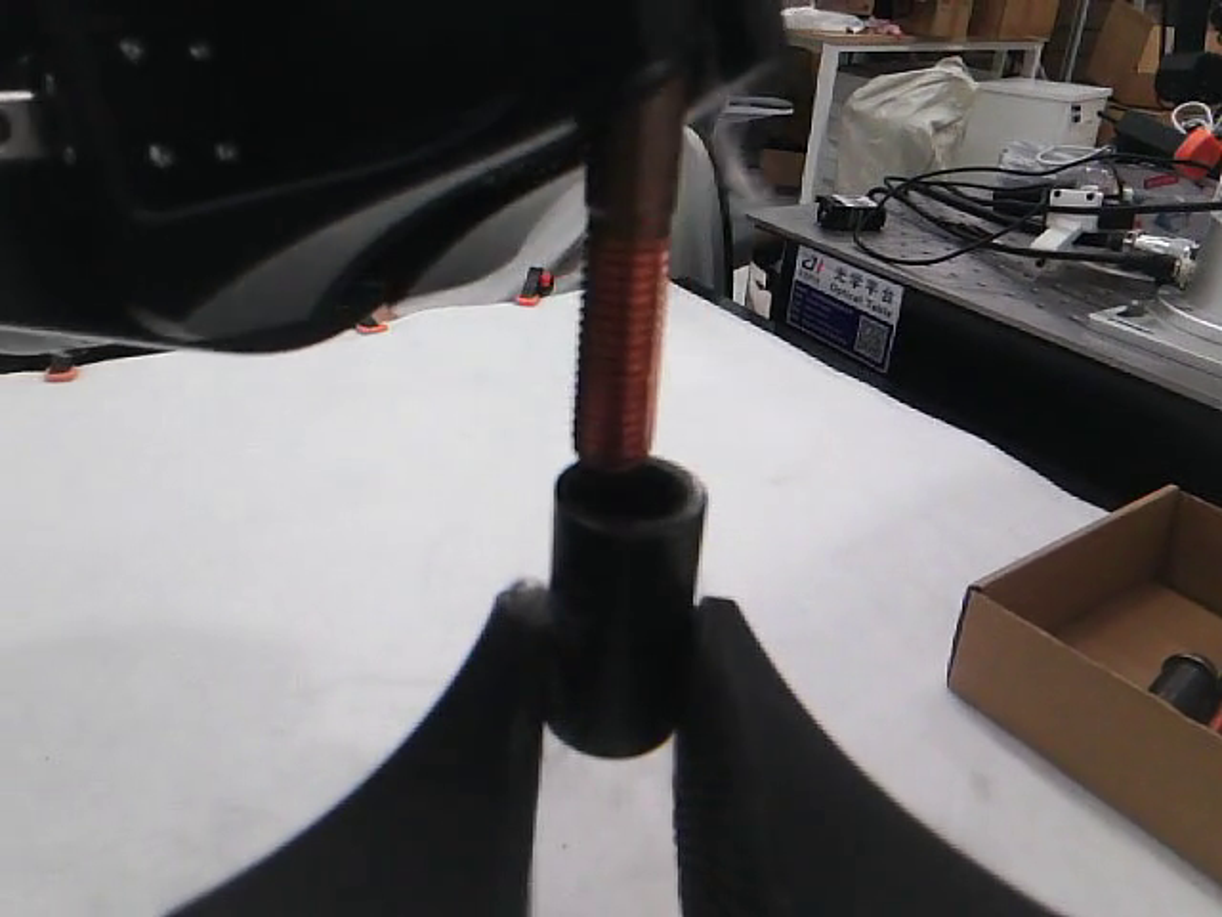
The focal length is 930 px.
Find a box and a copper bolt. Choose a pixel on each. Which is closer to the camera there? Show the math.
Box: at (1131, 600), depth ~ 41.3 cm
Copper bolt: at (634, 148), depth ~ 9.1 cm
Comparison: 9.1 < 41.3
Answer: copper bolt
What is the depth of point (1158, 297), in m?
0.57
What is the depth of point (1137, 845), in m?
0.30
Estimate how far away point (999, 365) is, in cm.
59.1
